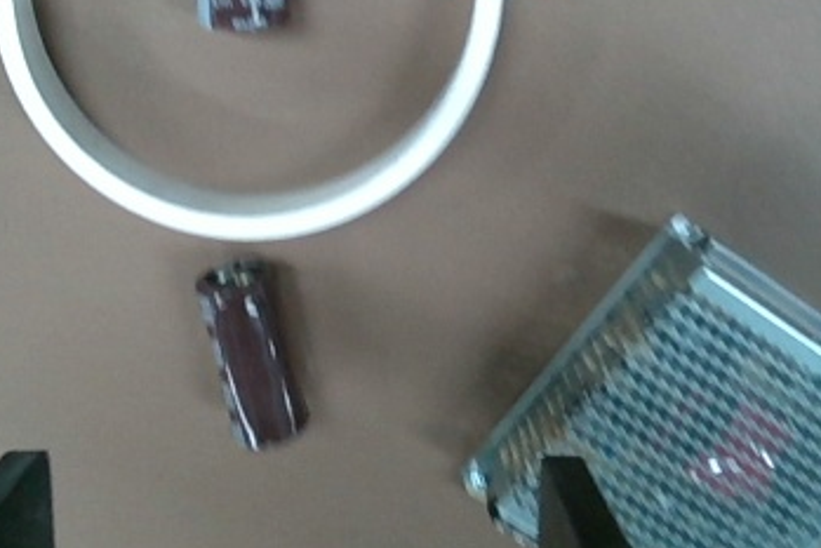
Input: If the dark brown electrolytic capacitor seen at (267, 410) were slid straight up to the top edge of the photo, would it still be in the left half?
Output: yes
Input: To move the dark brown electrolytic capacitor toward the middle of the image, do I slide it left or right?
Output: right
